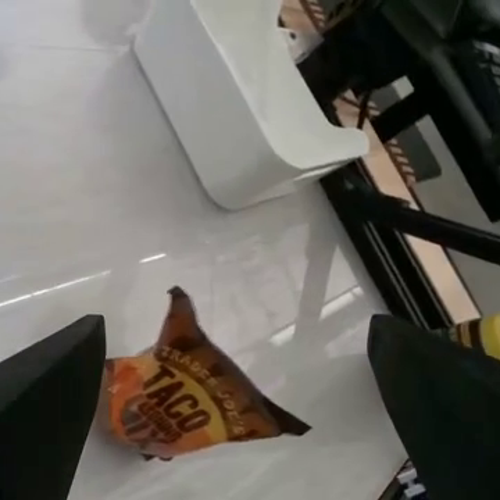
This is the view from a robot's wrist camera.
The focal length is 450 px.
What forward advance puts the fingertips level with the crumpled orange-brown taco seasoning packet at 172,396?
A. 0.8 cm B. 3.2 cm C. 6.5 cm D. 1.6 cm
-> C. 6.5 cm
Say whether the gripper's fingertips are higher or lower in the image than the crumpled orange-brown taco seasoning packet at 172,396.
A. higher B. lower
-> A. higher
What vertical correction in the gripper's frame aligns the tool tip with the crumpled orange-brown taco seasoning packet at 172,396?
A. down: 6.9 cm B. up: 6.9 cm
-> A. down: 6.9 cm
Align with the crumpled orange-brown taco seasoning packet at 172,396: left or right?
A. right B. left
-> B. left
